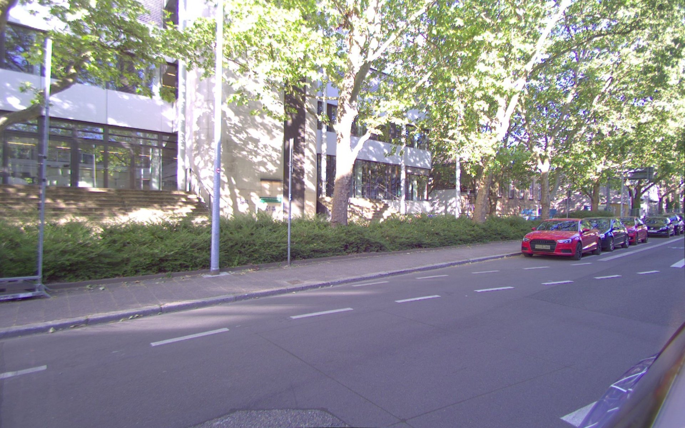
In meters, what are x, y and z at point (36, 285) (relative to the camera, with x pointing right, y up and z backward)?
(-5.13, -1.24, -6.02)

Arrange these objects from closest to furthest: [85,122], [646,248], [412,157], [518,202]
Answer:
1. [646,248]
2. [85,122]
3. [412,157]
4. [518,202]

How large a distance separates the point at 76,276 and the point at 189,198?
30.3 feet

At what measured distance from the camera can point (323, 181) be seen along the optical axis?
21446 millimetres

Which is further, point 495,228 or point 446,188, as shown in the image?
point 446,188

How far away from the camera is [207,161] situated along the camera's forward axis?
16507 millimetres

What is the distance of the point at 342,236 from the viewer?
10843mm

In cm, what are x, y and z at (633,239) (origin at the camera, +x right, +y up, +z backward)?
(1537, -147, -1843)

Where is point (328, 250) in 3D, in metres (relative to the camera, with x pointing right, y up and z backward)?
(-0.28, -1.16, -10.42)

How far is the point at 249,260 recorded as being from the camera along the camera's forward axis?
29.0 ft

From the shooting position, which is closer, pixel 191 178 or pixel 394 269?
pixel 394 269

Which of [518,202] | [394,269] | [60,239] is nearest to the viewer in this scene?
[60,239]

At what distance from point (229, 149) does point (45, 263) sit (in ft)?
36.2

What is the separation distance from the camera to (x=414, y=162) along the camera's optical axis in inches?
1302

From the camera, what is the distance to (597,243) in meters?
13.4

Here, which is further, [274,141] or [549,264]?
[274,141]

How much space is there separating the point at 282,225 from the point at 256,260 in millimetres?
2142

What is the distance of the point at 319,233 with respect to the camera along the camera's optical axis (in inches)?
418

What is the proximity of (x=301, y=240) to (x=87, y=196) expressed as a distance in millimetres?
9054

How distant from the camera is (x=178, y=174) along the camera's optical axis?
1619cm

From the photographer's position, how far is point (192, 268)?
7.95m

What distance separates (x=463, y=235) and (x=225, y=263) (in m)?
10.4

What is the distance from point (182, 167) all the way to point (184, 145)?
981 millimetres
